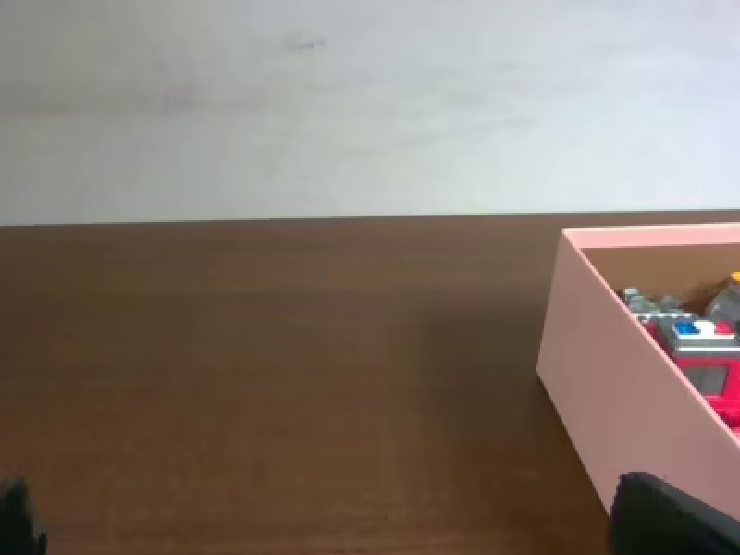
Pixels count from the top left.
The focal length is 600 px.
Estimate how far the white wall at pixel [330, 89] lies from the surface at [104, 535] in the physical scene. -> 43.0 centimeters.
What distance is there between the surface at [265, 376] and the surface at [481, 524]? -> 16.8 centimeters.
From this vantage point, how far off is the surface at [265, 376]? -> 39.2 centimeters.
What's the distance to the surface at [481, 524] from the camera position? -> 29.1 centimeters.
